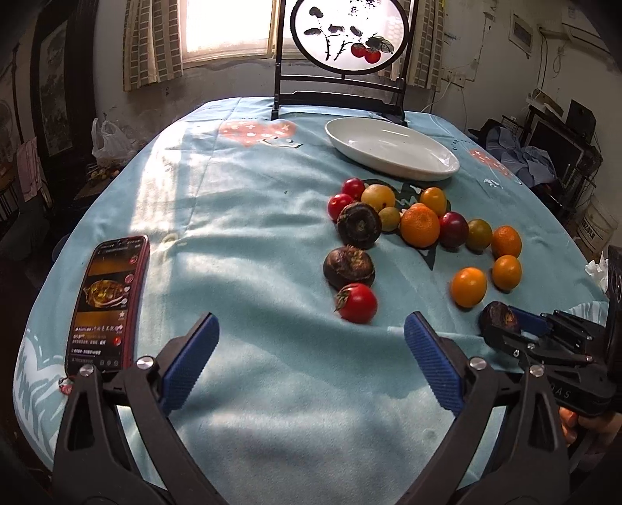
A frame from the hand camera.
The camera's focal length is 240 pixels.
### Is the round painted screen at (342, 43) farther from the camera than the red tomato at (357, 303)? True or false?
True.

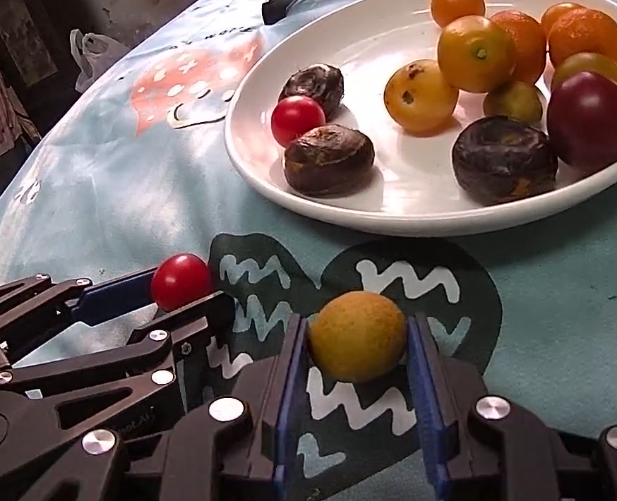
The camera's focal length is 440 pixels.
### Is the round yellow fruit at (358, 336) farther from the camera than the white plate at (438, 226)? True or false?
False.

